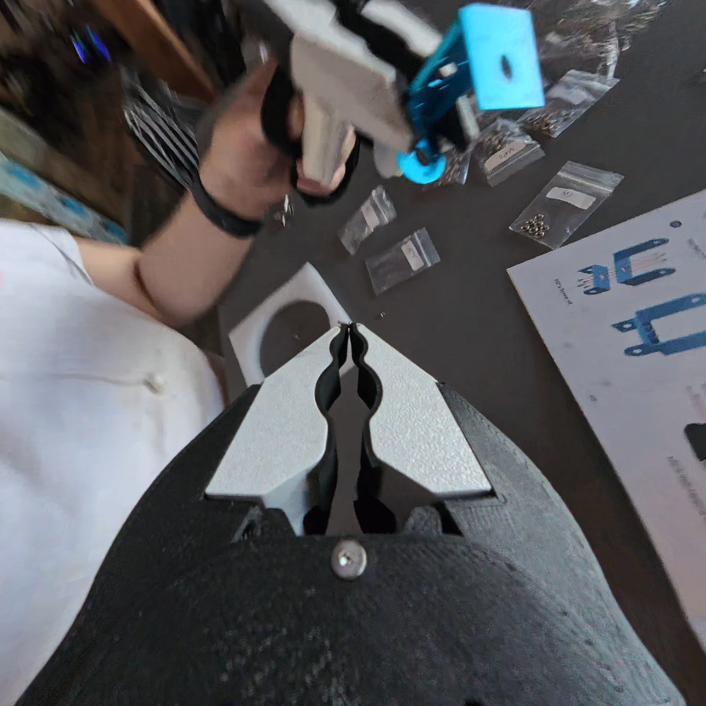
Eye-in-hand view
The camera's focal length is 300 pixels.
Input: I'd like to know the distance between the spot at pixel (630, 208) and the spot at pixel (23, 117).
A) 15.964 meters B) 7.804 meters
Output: B)
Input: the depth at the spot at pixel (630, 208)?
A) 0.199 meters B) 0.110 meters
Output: A)
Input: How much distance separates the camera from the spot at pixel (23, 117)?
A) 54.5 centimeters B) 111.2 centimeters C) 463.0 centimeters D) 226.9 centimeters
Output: C)
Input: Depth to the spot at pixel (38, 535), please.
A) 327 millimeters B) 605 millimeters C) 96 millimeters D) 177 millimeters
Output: D)
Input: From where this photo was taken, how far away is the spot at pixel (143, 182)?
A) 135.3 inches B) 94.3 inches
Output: A)
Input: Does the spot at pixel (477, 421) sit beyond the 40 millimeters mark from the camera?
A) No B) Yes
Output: B)
